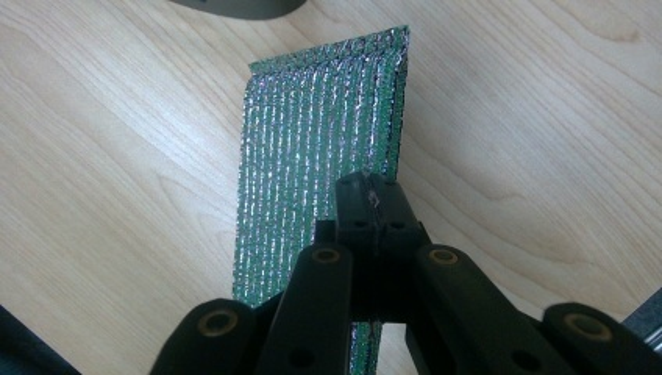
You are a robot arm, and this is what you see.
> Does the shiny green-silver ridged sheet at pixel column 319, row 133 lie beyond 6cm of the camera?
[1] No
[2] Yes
2
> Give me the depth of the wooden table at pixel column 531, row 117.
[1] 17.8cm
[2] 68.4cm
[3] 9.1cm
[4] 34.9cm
1
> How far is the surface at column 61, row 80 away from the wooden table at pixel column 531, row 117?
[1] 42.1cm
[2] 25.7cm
2
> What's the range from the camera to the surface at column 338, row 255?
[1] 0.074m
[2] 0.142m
1
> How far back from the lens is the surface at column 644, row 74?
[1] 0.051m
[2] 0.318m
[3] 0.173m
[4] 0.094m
3
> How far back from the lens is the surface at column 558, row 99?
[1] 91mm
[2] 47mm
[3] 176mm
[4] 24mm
3
